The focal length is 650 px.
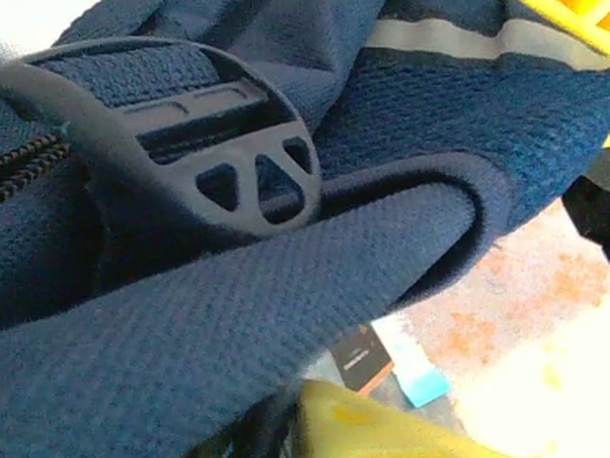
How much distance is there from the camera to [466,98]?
0.133 meters

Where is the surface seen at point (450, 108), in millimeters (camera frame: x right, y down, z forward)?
(29, -24, 132)

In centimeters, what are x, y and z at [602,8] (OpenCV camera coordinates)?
(6.6, -4.9, 14.8)

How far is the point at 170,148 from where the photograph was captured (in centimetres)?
10.4

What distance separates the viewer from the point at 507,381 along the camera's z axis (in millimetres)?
694

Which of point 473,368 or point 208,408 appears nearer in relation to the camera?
point 208,408

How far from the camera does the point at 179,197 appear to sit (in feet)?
0.310

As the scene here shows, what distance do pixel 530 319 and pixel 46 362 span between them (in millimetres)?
670

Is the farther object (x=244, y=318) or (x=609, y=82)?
(x=609, y=82)

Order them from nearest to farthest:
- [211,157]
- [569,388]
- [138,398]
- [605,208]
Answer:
[138,398] → [211,157] → [605,208] → [569,388]

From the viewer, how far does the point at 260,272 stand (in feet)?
0.263

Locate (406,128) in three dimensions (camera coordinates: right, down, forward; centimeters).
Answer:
(2.0, -2.0, 13.0)

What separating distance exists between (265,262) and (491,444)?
687 mm

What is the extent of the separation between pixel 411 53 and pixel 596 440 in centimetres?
62.6

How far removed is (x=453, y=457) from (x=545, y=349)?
0.651 m

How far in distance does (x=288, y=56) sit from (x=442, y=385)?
1.833ft

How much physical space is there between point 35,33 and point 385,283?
8.9 centimetres

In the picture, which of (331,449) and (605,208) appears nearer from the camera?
(331,449)

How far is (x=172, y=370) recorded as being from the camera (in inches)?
2.63

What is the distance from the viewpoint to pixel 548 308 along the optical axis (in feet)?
2.205

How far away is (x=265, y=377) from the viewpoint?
0.240ft

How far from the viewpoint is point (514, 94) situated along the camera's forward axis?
0.133 m

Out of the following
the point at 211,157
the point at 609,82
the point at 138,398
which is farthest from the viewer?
the point at 609,82
